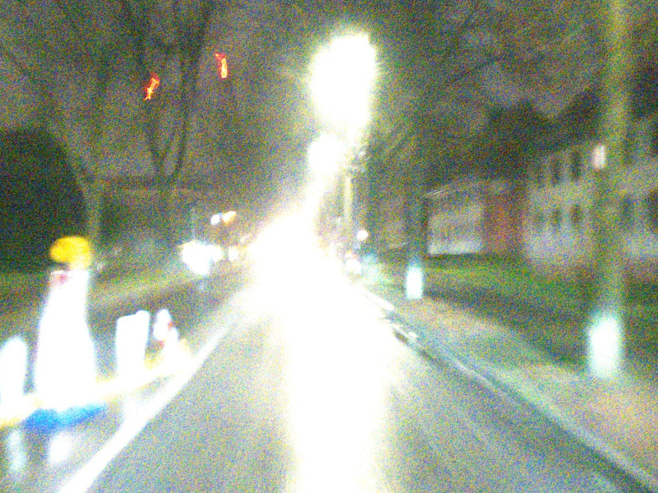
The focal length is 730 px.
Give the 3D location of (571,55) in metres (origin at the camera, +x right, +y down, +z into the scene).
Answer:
(2.66, -1.99, 8.03)

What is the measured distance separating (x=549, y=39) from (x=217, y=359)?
5432 millimetres

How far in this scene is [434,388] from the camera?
7.75 meters

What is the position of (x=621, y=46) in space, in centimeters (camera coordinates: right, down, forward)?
(299, -195, 751)

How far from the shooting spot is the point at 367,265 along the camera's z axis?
2873cm

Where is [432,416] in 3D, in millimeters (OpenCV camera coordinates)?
(934, 1466, 6614)

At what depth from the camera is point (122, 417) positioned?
634cm

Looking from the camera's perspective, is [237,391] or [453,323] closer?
[237,391]

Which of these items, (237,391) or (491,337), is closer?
(237,391)

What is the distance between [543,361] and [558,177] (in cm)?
3742

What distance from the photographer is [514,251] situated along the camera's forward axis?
48.2 m

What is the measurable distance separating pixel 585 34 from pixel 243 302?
1298 cm

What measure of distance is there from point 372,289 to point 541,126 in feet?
22.3

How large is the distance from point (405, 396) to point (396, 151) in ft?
72.4

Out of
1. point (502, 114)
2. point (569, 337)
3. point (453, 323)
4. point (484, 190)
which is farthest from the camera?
point (484, 190)

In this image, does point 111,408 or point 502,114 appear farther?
point 502,114

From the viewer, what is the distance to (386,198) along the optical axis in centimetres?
2864

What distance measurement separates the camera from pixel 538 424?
6.39 metres

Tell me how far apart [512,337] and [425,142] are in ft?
27.5

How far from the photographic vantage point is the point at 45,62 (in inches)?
695

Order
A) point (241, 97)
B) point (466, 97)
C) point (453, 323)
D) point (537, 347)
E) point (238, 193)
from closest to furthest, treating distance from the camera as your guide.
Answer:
point (537, 347)
point (453, 323)
point (466, 97)
point (241, 97)
point (238, 193)

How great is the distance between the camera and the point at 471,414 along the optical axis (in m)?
6.84

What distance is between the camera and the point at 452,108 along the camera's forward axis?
59.3ft
